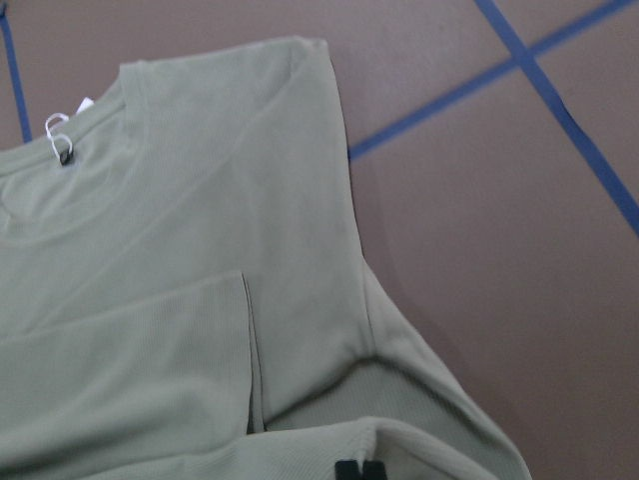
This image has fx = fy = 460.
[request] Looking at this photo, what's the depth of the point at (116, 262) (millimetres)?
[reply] 359 millimeters
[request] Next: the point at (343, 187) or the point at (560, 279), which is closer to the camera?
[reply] the point at (560, 279)
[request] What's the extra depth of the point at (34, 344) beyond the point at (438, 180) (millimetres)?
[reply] 49 millimeters
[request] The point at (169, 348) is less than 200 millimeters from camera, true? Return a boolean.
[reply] false
